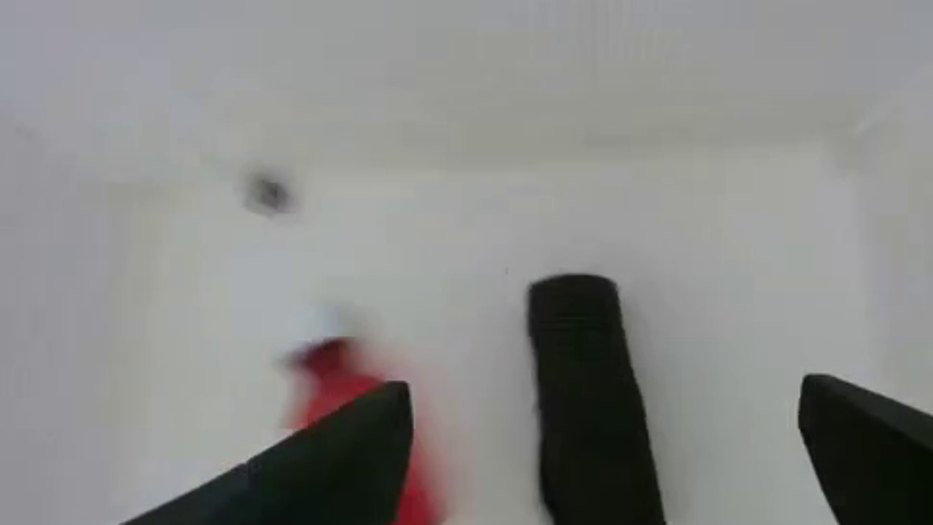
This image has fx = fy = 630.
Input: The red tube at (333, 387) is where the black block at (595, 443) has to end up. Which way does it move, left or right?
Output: left
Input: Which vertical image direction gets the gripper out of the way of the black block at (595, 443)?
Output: up
